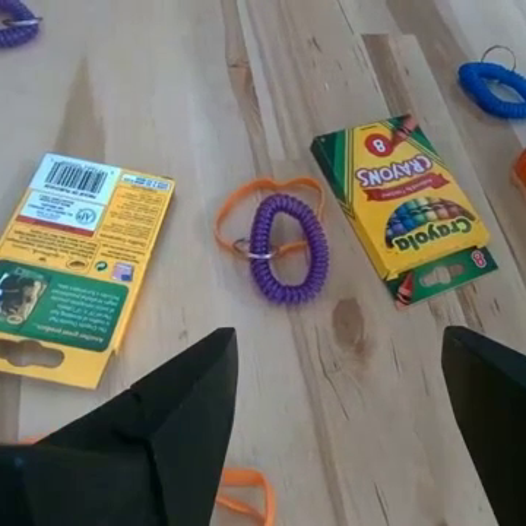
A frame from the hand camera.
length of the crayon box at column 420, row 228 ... 111 millimeters
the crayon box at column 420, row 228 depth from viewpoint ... 266 millimeters
